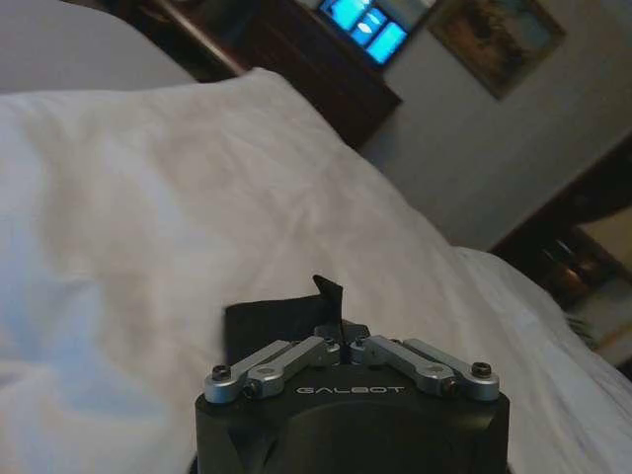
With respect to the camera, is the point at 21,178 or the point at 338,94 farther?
the point at 338,94

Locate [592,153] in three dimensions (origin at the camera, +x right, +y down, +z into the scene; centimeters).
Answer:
(223.3, -72.3, 315.0)

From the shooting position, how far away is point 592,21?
2.801 metres

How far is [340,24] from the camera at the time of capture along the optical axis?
9.621 feet

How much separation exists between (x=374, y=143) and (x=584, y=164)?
5.674 feet

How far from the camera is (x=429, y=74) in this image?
3043 mm

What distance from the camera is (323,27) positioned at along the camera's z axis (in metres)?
2.553

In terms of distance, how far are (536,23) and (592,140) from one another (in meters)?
1.036

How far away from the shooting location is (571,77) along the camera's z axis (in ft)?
9.684

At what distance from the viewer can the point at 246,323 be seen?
30.2 cm

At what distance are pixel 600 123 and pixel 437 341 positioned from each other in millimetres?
3375

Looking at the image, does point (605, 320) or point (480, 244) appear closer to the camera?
point (605, 320)

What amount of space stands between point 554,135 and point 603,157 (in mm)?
424

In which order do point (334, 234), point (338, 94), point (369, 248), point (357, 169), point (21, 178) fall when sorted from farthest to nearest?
point (338, 94) > point (357, 169) > point (369, 248) > point (334, 234) > point (21, 178)

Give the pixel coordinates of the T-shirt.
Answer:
[259, 322]

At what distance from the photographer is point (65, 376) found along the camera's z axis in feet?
0.659

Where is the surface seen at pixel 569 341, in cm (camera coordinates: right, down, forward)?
(77.3, 30.5, 118.9)

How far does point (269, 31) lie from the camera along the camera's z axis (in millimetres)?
2597
